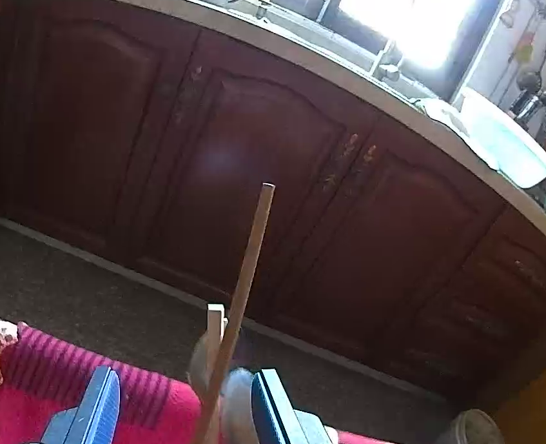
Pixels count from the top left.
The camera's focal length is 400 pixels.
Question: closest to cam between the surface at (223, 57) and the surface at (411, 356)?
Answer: the surface at (223, 57)

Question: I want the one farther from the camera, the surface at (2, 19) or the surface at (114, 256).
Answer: the surface at (114, 256)

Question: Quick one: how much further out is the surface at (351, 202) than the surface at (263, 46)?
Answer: ~7 inches

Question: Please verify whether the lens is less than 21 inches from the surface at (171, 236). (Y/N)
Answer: N

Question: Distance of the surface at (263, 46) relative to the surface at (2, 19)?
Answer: ~22 inches

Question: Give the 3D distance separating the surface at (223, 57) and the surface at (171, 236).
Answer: ~19 inches

